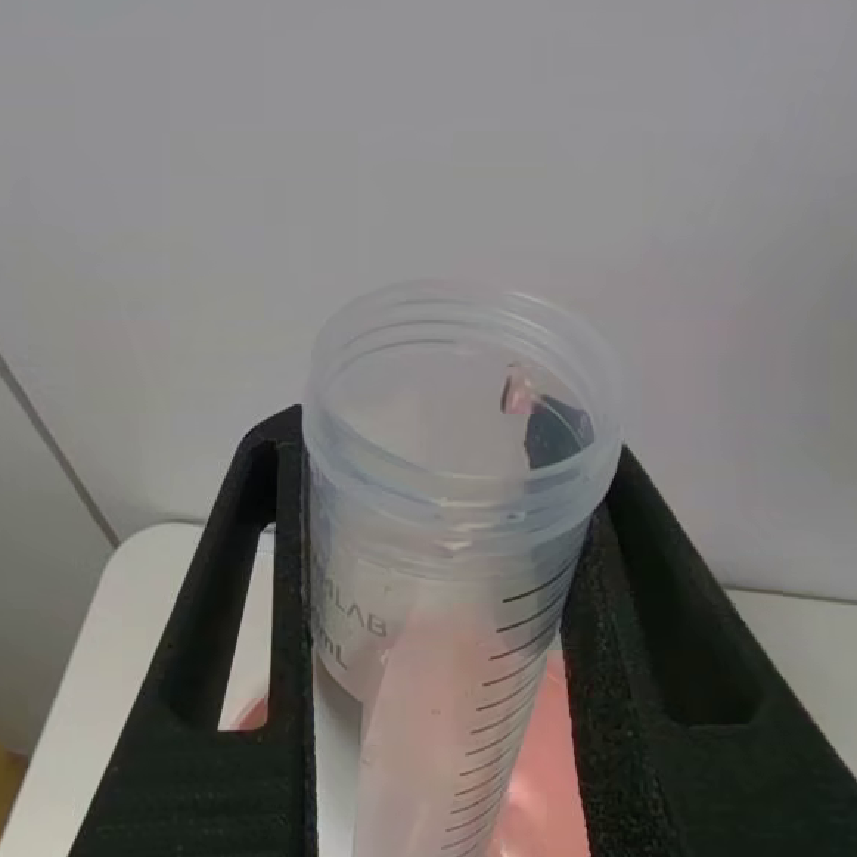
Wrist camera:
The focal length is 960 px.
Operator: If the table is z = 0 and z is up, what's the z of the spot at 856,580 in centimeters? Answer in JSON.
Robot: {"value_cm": 1.7}
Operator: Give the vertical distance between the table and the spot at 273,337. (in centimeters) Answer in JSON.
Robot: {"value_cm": 13.9}
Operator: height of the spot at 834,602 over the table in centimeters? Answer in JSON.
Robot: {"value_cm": 0.0}
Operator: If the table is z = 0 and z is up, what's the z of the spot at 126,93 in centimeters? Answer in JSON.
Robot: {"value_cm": 23.2}
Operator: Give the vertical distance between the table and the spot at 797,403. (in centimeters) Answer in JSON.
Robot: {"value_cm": 12.4}
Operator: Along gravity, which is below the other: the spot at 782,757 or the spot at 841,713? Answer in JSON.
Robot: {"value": "spot at 841,713"}
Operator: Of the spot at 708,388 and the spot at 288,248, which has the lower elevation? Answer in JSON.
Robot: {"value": "spot at 708,388"}
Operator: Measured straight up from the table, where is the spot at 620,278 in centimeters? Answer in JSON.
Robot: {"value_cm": 17.4}
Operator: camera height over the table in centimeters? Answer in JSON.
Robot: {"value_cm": 38.2}
